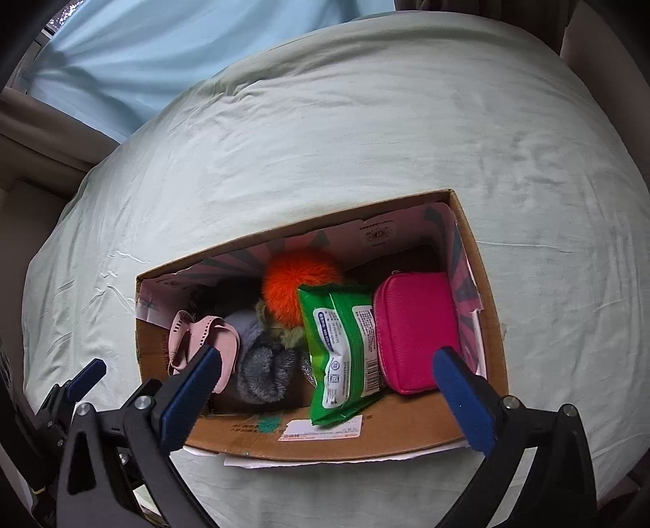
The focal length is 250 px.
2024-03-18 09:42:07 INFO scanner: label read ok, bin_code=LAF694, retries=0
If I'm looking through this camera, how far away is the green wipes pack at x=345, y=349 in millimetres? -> 173
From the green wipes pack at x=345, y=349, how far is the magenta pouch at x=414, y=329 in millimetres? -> 56
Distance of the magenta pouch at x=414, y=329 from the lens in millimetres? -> 182
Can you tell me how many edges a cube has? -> 12 edges
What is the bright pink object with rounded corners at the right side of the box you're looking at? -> It is a bright pink zip-up case or pouch.
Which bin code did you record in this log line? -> LAF694
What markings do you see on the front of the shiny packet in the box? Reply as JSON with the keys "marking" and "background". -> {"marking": "white panels with small dark print and a barcode", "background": "green"}
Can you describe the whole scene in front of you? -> An open cardboard box sits on a bed covered with a pale sheet, and my gripper's dark fingers with blue pads reach in from the bottom of the view. The box holds a pink strap, a grey fluffy item, an orange fuzzy ball, a shiny green packet and a bright pink zip case. A light blue cloth is visible at the top left.
